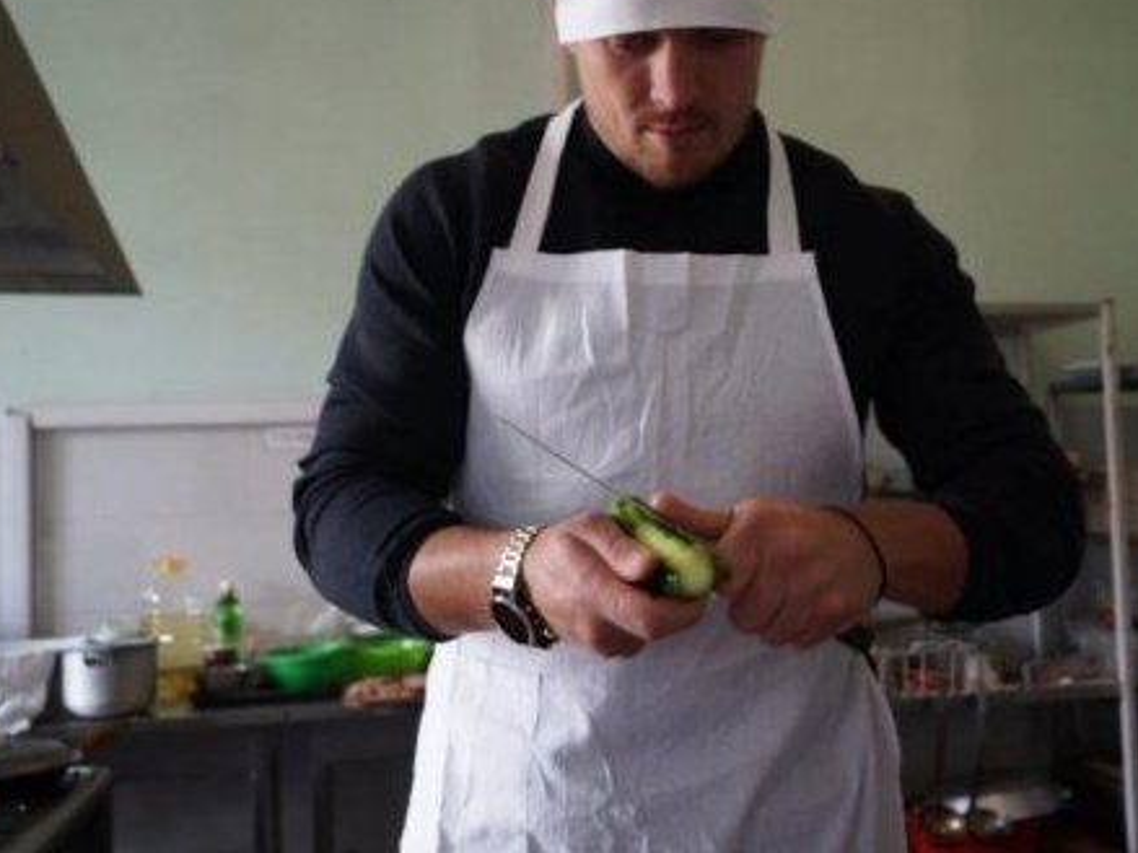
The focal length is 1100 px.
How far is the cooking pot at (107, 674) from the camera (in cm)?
210.4
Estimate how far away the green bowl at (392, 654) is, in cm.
234.2
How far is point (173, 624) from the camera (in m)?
2.40
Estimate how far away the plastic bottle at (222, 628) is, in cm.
238.2
